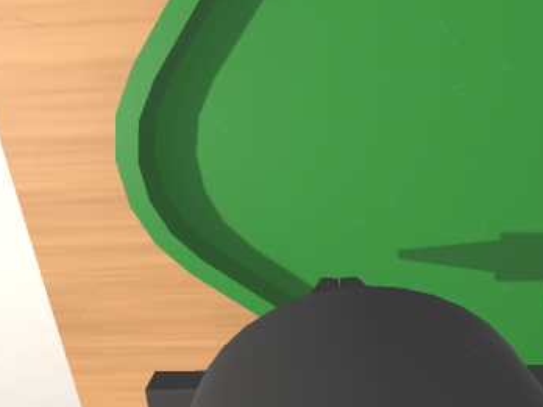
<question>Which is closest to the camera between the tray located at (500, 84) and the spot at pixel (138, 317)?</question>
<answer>the tray located at (500, 84)</answer>
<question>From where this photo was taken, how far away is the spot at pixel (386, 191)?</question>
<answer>0.144m</answer>
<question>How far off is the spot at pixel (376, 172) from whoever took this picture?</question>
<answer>0.142m</answer>
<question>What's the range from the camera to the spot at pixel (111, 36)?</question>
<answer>0.143m</answer>
